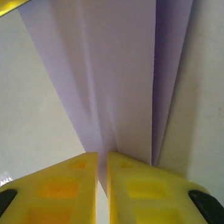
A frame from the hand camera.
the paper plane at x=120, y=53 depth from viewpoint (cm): 8
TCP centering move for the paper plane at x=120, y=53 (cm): right: 0, up: 4
